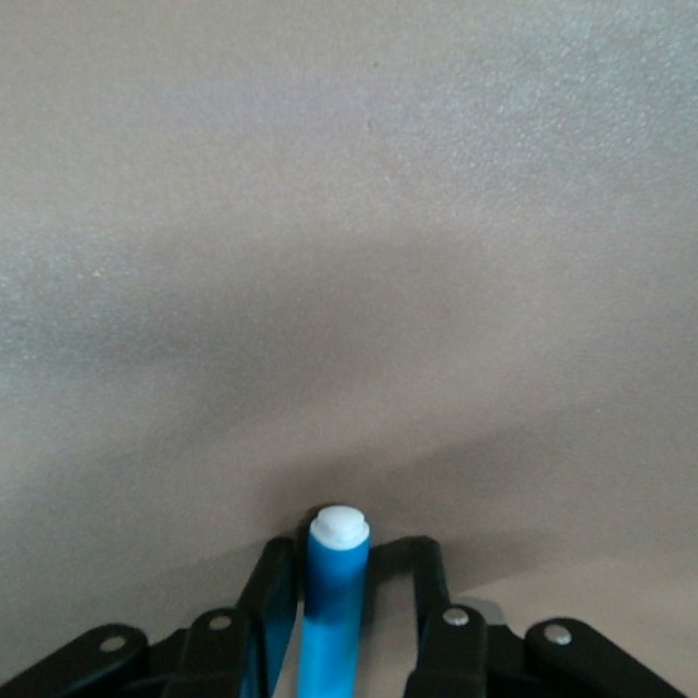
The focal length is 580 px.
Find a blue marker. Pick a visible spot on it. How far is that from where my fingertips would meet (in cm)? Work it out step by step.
Where the fingertips would meet: at (352, 571), depth: about 16.4 cm
Blue marker: at (332, 591), depth: about 14.0 cm
Ahead = object depth - fingertip depth = 14.0 - 16.4 = -2.4 cm
Right of the fingertips: about -0.3 cm
Down from the fingertips: about -0.4 cm
Total distance = sqrt(ahead^2 + right^2 + down^2) = sqrt((-2.4)^2 + (-0.3)^2 + (-0.4)^2) = 2.5 cm
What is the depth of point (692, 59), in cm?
13.0
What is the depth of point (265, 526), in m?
0.153
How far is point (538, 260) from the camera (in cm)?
13.9
